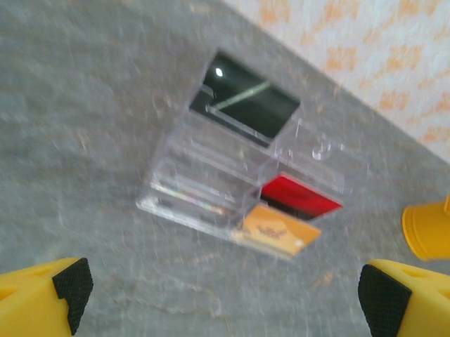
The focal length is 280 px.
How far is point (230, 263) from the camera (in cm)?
28.7
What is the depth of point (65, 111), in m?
0.25
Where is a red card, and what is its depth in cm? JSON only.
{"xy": [304, 198], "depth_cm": 28.1}
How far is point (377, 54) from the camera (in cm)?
44.2
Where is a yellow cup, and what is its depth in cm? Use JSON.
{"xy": [427, 232], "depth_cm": 42.9}
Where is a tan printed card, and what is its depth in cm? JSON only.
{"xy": [280, 232], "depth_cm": 29.1}
